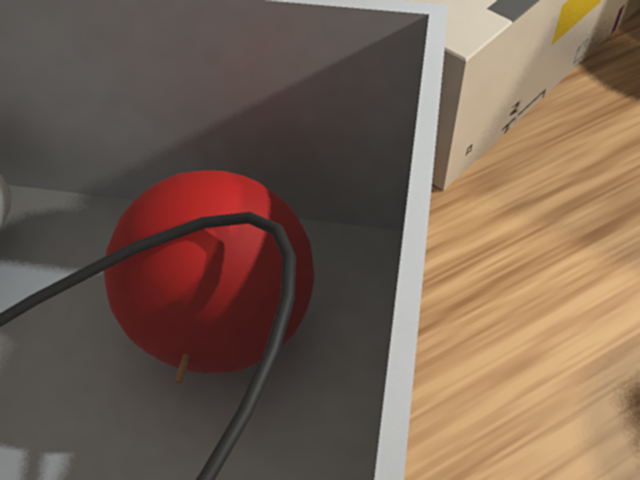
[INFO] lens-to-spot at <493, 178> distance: 36.8cm.
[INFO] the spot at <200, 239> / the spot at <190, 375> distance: 7.7cm.
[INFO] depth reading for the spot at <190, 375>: 30.3cm.
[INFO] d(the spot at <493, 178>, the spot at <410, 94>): 10.3cm.
